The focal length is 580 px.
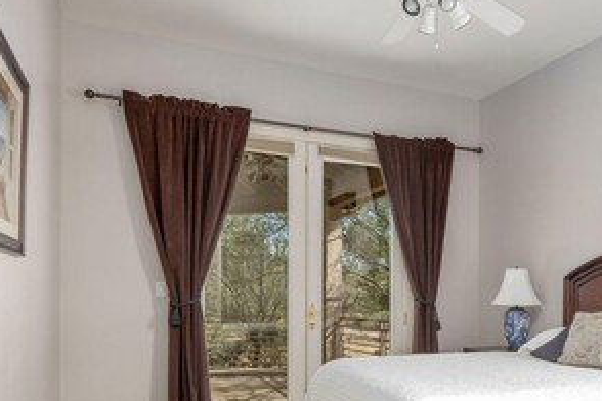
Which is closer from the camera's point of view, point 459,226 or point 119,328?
point 119,328

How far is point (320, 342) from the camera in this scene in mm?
4846

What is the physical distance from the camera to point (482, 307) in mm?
5233

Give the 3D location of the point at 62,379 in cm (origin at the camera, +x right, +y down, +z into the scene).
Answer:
(-159, 125, 423)

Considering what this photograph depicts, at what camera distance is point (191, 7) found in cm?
426

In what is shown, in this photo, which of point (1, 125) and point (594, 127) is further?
point (594, 127)

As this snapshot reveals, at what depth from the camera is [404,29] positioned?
3365 mm

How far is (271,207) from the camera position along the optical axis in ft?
16.2

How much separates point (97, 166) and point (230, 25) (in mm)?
1368

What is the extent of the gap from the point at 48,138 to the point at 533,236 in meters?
3.48

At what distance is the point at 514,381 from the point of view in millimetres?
2497

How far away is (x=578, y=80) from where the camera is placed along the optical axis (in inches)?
168

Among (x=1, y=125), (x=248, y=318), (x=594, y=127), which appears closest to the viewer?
(x=1, y=125)

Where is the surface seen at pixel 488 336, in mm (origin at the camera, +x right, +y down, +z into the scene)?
(1749, 1264, 5105)

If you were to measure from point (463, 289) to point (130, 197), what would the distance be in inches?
116

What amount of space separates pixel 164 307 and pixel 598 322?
10.1 ft

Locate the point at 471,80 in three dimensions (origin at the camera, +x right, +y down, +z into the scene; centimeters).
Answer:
(153, -104, 516)

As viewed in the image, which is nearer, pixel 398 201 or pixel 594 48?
pixel 594 48

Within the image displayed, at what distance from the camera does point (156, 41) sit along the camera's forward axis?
480 cm

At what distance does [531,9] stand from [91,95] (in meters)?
3.05

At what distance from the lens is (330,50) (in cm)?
472

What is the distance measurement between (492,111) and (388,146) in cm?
113

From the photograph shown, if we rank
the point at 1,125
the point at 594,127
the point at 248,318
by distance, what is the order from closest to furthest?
the point at 1,125, the point at 594,127, the point at 248,318
